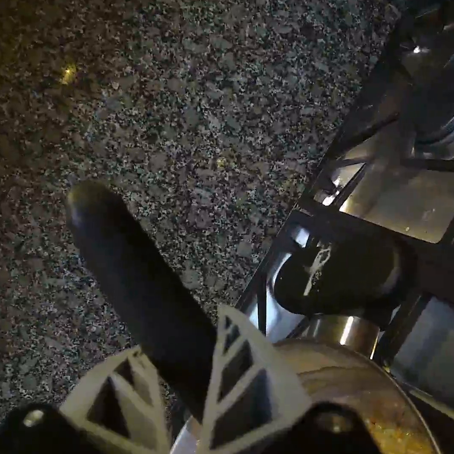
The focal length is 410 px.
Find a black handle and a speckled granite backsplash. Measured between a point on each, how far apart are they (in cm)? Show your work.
Black handle: pixel (160, 312), depth: about 11.1 cm
Speckled granite backsplash: pixel (171, 33), depth: about 50.2 cm
Difference across the image: about 25.8 cm
Depth difference = 50.2 - 11.1 = 39.1 cm
Distance = sqrt(difference across the image^2 + depth difference^2) = sqrt(25.8^2 + 39.1^2) = 46.8 cm
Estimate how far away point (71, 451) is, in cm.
7.0
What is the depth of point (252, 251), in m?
0.569
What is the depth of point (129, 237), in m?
0.117
